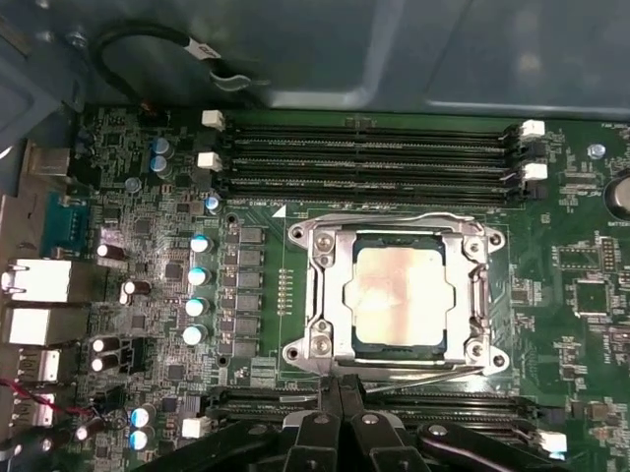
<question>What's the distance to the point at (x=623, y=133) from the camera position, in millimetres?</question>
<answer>194 mm</answer>
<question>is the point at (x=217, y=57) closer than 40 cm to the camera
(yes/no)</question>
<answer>Yes</answer>
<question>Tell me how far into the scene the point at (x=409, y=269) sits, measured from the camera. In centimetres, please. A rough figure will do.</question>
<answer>18 cm</answer>
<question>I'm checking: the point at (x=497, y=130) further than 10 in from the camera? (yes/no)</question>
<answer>No</answer>
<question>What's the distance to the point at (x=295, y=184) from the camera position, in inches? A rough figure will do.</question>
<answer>7 in</answer>
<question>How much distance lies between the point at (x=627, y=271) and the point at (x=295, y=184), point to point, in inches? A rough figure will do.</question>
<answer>6 in</answer>
